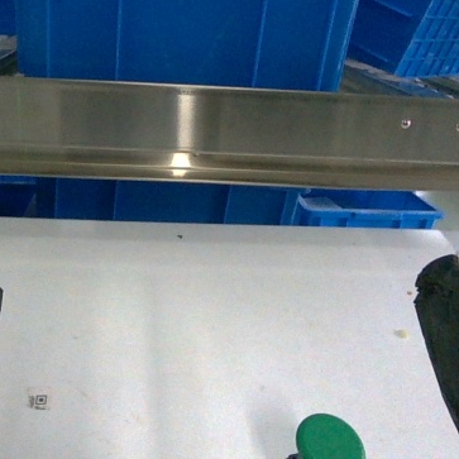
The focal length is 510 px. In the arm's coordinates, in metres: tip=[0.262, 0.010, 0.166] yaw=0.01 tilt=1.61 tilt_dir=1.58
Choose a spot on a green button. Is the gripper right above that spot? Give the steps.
Green button: at (330, 438)
Where the gripper would land: below the picture
Error right in the picture ~ 0.100 m
Error up in the picture ~ 0.109 m
Picture right, in the arm's axes = (cos(yaw), sin(yaw)) = (cos(0.01), sin(0.01)) = (1.000, 0.010)
Picture up, in the arm's axes = (-sin(yaw), cos(yaw)) = (-0.010, 1.000)
Move = error right * picture right + error up * picture up = 0.100 * (1.000, 0.010) + 0.109 * (-0.010, 1.000) = (0.099, 0.110) m
Goal = tip + move = (0.262, 0.010) + (0.099, 0.110) = (0.361, 0.120) m
Distance to move = sqrt(0.099**2 + 0.110**2) = 0.148 m
Lined up (within 0.02 m)? 0.148 >= 0.02, so no
